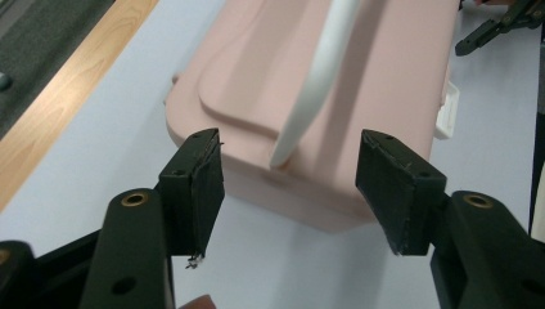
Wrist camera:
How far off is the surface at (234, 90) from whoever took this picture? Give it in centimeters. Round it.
17 centimeters
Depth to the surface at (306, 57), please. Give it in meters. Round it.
0.18 meters
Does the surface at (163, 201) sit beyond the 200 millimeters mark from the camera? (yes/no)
no
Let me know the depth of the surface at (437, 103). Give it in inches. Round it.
7 inches
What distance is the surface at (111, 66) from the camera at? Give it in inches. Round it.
15 inches
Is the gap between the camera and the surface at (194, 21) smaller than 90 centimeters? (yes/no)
yes
